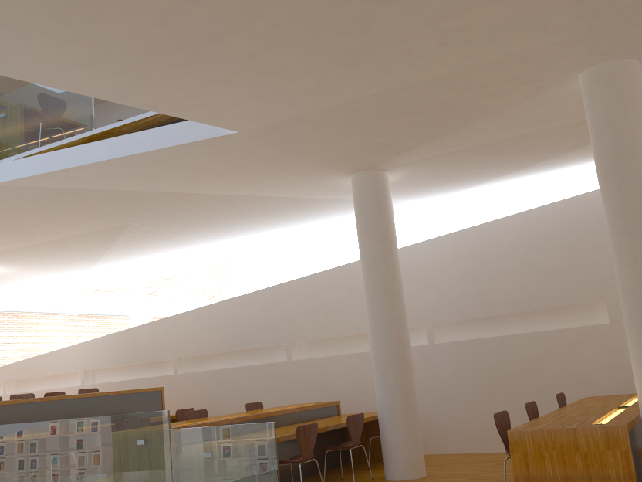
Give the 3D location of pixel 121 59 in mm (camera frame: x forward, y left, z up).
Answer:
(4287, 1251, 1139)

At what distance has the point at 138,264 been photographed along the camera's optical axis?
1138 cm

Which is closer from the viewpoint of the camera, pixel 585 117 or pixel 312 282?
pixel 585 117

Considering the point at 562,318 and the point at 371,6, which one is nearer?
the point at 371,6

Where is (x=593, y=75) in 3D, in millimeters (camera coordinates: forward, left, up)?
(5159, -2022, 1230)

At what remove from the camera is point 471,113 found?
598 cm

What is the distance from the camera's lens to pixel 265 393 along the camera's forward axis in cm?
1007

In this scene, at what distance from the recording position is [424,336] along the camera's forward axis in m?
9.17

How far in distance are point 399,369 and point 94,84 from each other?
4.16 metres

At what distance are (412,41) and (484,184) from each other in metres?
4.25

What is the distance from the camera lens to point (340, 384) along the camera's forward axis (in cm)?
947

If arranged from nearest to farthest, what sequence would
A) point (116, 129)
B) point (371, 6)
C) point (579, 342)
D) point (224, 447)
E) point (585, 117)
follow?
point (371, 6), point (224, 447), point (585, 117), point (116, 129), point (579, 342)

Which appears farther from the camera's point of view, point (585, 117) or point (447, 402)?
point (447, 402)

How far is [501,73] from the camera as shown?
5.21m

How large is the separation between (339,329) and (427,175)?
9.10ft

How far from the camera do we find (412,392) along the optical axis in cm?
711

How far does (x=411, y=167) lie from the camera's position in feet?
24.7

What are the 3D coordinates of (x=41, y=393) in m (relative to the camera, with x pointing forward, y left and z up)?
(12.54, 5.19, -2.83)

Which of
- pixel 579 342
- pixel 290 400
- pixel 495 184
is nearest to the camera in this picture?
pixel 579 342

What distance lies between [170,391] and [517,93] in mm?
7653

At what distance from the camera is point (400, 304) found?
7273 millimetres

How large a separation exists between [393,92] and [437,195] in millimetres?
3521

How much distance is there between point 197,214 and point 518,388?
4.59m
